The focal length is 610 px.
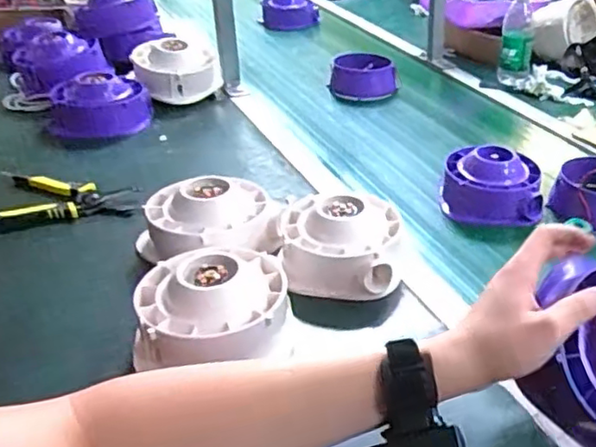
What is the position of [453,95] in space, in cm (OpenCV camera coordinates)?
(30.2, -24.8, 114.7)

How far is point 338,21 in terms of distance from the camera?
1585mm

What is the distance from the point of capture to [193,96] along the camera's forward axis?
1079 millimetres

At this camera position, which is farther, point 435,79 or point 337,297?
point 435,79

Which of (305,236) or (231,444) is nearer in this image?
(231,444)

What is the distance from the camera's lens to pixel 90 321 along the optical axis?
650 mm

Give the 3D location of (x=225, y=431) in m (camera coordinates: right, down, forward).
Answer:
(-0.045, 0.137, 0.430)

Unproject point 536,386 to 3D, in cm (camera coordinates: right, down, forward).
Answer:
(17.5, 11.9, 43.0)

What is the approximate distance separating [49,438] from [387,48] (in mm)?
1143

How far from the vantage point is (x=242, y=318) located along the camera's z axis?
0.542 metres

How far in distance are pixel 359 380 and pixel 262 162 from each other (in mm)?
535

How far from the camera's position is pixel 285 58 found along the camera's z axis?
1339mm

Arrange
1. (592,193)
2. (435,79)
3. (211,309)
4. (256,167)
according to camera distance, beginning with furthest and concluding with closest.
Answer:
(435,79) → (256,167) → (592,193) → (211,309)

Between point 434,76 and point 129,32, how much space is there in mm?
558

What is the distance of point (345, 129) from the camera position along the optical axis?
1.028 metres

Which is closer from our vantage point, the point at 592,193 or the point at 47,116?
the point at 592,193

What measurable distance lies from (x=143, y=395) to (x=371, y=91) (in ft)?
2.693

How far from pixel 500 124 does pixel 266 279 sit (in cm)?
64.9

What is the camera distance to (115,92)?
99.5 cm

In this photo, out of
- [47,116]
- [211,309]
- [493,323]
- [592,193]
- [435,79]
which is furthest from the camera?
[435,79]

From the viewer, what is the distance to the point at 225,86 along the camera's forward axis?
1.115 metres

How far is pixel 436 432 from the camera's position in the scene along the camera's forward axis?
16.47 inches
